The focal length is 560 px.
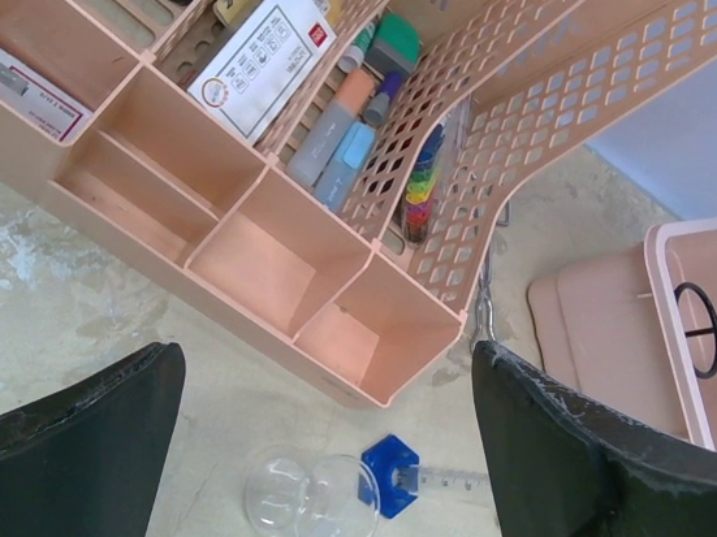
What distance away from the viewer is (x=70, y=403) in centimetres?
9.6

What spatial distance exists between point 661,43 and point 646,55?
0.011m

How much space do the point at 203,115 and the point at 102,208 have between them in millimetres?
88

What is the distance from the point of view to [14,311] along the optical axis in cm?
29.5

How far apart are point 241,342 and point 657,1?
37.5cm

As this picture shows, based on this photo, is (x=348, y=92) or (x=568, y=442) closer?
(x=568, y=442)

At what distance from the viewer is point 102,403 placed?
9.9 centimetres

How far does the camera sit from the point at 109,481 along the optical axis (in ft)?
0.336

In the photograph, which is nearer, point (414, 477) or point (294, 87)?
point (294, 87)

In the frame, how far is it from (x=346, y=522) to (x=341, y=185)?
0.239 m

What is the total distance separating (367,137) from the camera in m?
0.436

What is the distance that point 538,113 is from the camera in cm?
44.5

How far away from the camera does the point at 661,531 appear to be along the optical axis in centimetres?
6.0

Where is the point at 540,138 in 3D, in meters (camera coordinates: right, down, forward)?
(0.138, -0.099, 0.424)

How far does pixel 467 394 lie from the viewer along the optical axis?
47.8 cm

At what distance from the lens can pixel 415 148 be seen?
0.375m

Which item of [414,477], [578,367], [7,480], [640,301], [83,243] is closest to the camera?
[7,480]

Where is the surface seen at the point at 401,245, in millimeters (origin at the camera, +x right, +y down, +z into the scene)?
(35, -20, 464)

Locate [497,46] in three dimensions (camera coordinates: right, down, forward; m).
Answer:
(0.094, -0.150, 0.374)

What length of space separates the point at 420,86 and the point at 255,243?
201mm

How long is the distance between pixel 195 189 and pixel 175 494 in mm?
184

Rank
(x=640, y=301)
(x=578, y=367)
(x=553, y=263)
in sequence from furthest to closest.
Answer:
(x=553, y=263), (x=578, y=367), (x=640, y=301)

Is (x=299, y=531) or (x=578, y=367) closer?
(x=299, y=531)
